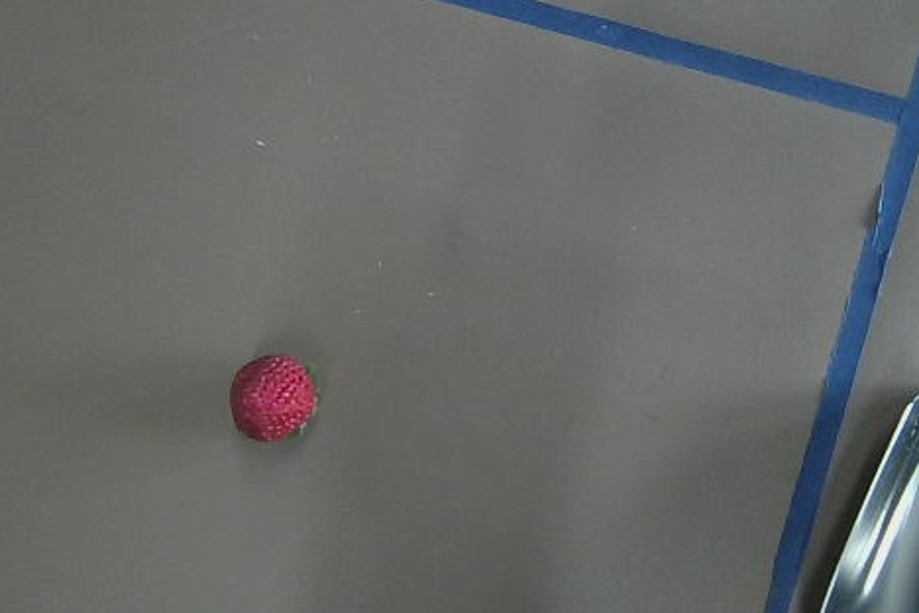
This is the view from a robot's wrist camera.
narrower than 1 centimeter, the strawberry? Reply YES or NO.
NO
